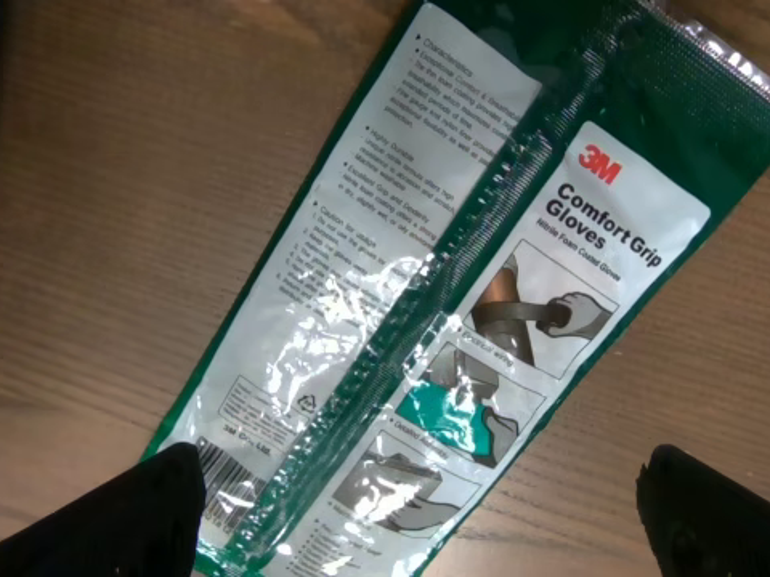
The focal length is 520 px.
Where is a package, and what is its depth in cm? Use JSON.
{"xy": [562, 130], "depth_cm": 17.9}
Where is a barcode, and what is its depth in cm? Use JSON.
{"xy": [233, 486], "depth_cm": 22.4}
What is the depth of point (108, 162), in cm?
20.2
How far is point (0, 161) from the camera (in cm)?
20.3
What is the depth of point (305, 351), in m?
0.21
